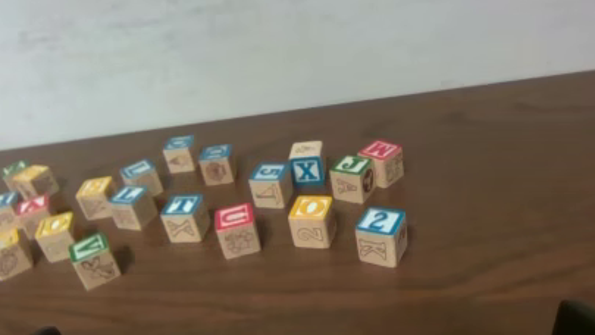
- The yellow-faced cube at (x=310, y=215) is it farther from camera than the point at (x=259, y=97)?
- no
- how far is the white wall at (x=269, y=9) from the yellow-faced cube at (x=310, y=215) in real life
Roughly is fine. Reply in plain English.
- Close to 0.30 m.
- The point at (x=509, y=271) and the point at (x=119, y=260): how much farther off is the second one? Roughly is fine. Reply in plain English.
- The point at (x=119, y=260) sits 0.09 m further back.
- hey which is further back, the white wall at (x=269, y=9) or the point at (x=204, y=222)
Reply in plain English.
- The white wall at (x=269, y=9) is the more distant one.
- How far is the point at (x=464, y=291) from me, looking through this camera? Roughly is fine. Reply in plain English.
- About 0.31 m.
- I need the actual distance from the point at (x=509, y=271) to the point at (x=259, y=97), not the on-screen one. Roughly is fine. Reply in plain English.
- 0.39 m or so.
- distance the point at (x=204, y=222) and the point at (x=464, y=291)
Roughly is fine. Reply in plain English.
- It's about 0.22 m.
